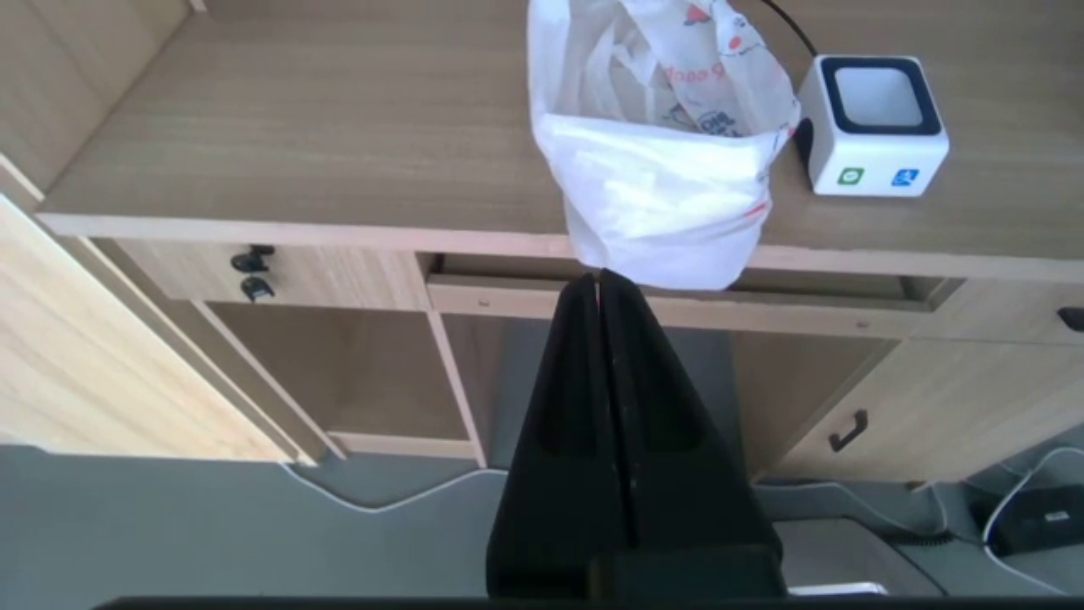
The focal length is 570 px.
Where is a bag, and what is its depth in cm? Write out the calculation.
Position in the image: (666, 161)
Edge pixels: (537, 145), (783, 145)
Size in the image = 783 − 537 = 246 px
Real size ≈ 17.3 cm
Depth = focal length × real size ÷ size in the image = 570 × 17.3 ÷ 246 = 40.1 cm
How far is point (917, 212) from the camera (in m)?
0.48
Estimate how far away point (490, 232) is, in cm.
46.7
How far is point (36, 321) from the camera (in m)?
0.64
